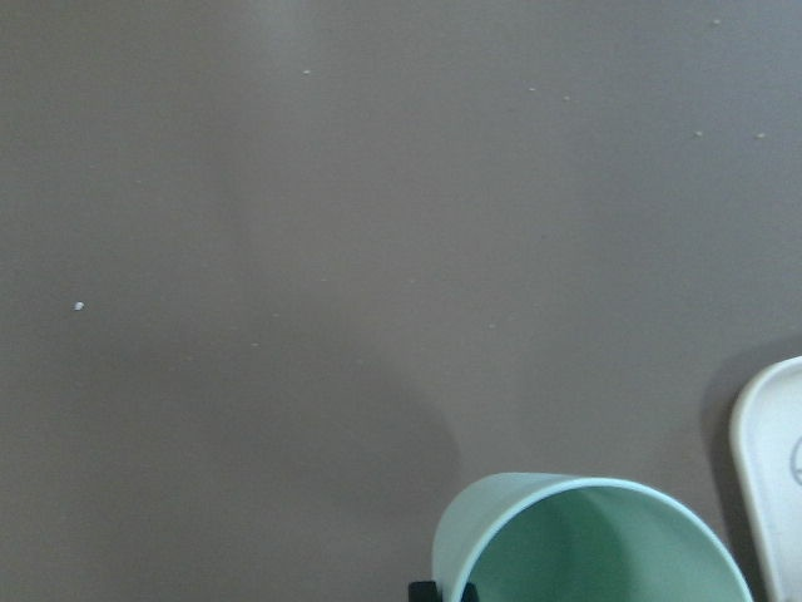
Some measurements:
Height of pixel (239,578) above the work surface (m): 0.000
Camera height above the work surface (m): 0.269
